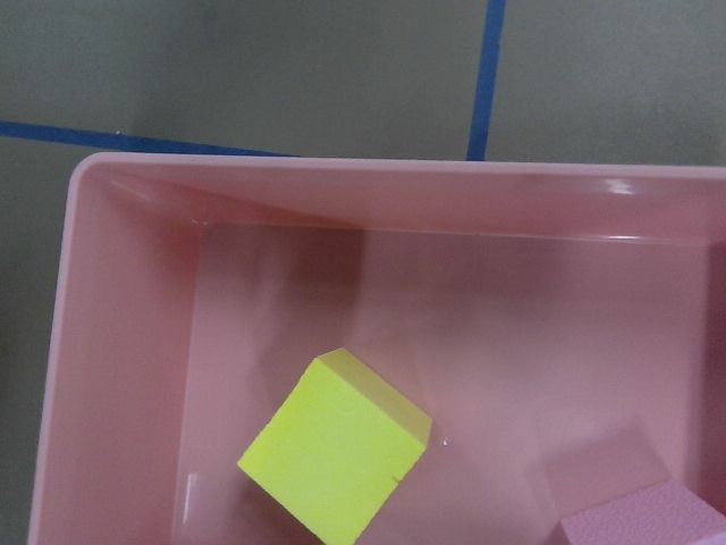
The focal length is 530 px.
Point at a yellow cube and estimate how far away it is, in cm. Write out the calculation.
Location: (335, 460)
Edges: (282, 406), (392, 490)
Size in the image = sqrt((392 - 282)**2 + (490 - 406)**2) = 138 px
Actual size ~ 5.9 cm
Depth = focal length * actual size / size in the image = 530 * 5.9 / 138 = 22.7 cm
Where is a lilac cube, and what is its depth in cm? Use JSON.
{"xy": [641, 517], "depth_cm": 23.6}
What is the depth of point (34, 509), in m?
0.215
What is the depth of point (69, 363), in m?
0.224
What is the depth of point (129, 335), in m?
0.258
